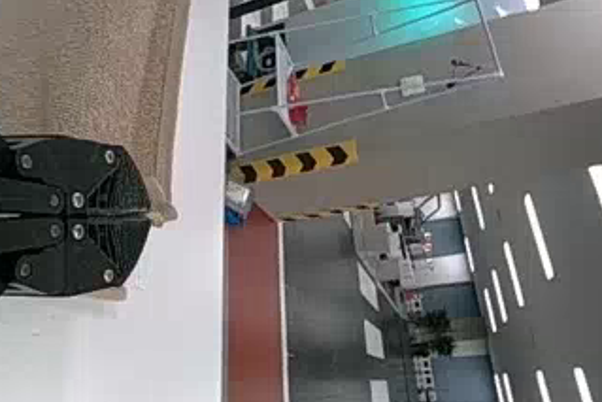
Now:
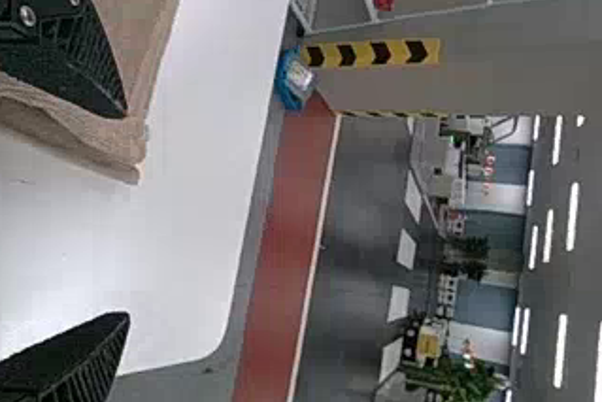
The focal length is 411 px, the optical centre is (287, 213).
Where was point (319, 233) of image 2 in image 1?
[285, 340]
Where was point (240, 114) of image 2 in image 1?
[200, 237]
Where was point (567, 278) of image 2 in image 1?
[529, 333]
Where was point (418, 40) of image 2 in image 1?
[336, 145]
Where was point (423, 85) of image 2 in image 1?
[350, 182]
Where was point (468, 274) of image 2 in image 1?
[439, 351]
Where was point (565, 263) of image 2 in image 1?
[523, 319]
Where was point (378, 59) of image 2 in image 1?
[305, 166]
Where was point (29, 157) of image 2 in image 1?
[22, 309]
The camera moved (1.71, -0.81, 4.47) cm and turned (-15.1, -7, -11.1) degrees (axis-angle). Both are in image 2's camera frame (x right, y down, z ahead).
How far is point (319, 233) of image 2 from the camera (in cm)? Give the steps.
In image 1: (285, 340)
Lens distortion: small
Without the rotation = (285, 340) rotated by (15.1, 7, 11.1) degrees = (321, 231)
Shift in x = 321 − 319 = 2 px, too small to triangulate
Depth by eye ≈ 318.2 cm
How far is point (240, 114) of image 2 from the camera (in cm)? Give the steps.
In image 1: (200, 237)
Lens distortion: small
Without the rotation = (200, 237) rotated by (15.1, 7, 11.1) degrees = (257, 116)
Shift in x = 257 − 240 = 17 px
Pixels from centre = 257 − 287 = -30 px
Depth = (focal length × move right − pixels from centre × move ahead) / shift = (411 × 1.71 − (-30) × 4.47) / 17 = (702.81 − (-134.1)) / 17 = 836.91 / 17 = 49.2 cm
